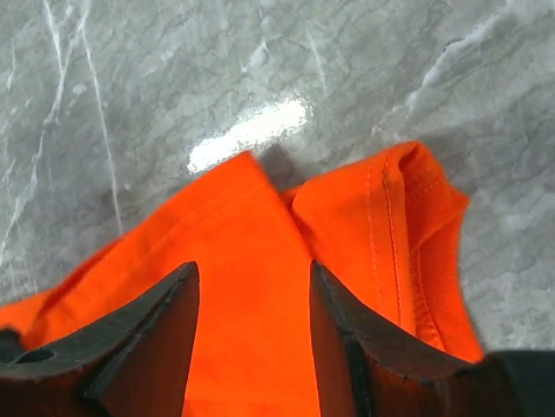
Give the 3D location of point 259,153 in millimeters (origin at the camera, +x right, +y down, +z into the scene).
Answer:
(-9, -27, 224)

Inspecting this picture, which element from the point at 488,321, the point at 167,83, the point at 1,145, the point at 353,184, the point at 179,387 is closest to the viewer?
the point at 179,387

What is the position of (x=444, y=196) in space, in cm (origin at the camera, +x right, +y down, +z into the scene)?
(6.6, -0.5, 18.4)

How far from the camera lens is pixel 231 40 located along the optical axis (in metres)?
0.22

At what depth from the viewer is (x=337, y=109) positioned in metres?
0.21

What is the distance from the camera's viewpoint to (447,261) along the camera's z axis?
0.20 meters

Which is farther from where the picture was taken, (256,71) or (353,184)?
(256,71)

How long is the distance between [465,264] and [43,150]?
9.38 inches

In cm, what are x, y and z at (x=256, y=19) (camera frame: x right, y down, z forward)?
(-1.0, -8.6, 21.0)

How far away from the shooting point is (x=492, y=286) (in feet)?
0.67

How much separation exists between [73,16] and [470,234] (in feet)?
0.74

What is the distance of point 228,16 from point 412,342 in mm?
179

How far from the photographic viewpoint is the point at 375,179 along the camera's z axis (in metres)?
0.18

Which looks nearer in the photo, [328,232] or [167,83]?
[328,232]

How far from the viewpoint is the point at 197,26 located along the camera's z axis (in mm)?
219

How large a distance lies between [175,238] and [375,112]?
0.378ft

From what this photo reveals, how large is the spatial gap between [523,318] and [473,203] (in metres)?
0.06

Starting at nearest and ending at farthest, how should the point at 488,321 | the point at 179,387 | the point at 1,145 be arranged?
the point at 179,387
the point at 488,321
the point at 1,145

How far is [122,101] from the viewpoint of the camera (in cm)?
24.2

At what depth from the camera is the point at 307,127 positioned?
0.21 m

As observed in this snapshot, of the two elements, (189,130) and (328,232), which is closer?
(328,232)

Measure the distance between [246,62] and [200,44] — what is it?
0.03 metres

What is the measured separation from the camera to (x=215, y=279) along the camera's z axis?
0.736 feet
